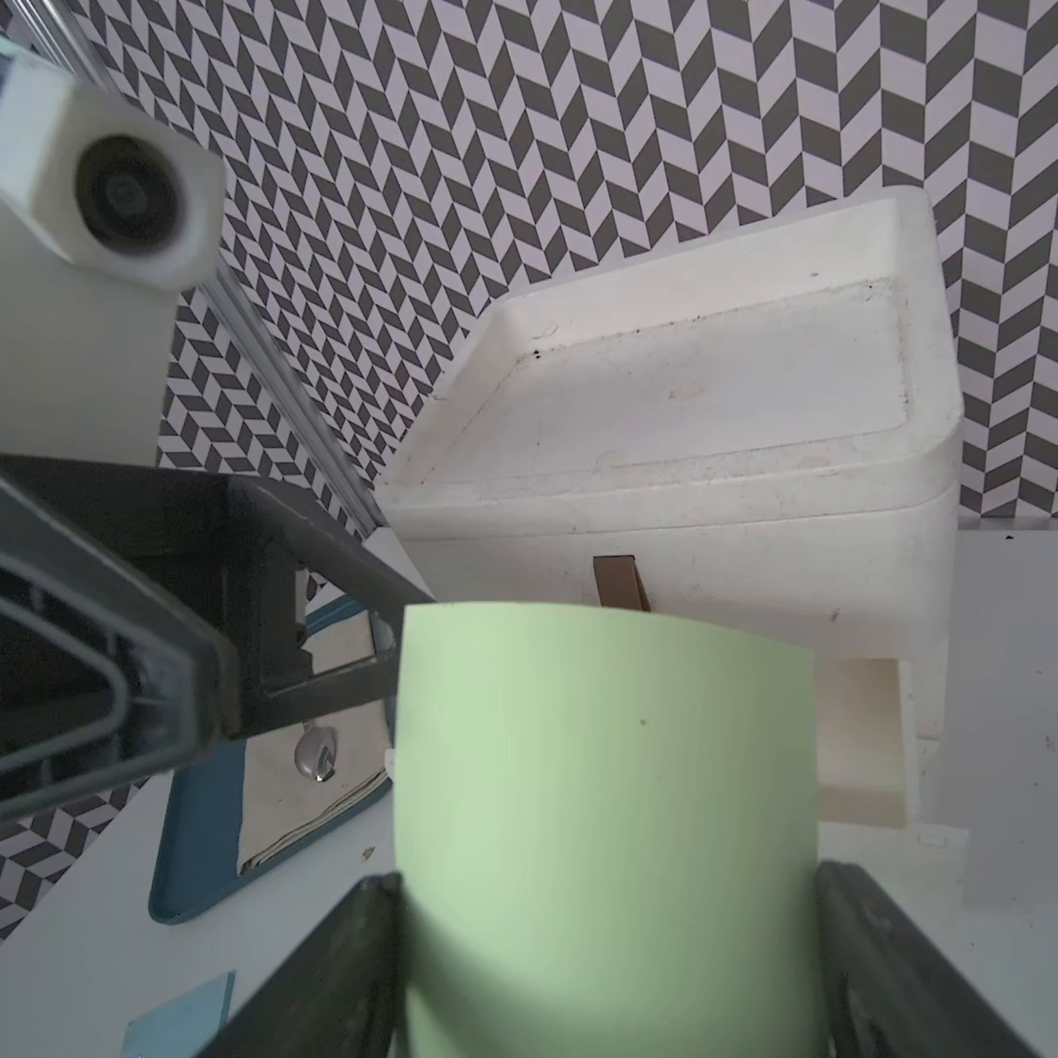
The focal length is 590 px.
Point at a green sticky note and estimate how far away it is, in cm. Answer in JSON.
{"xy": [607, 795], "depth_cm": 7.1}
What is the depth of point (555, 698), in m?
0.073
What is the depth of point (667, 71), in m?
0.411
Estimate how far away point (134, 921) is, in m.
0.472
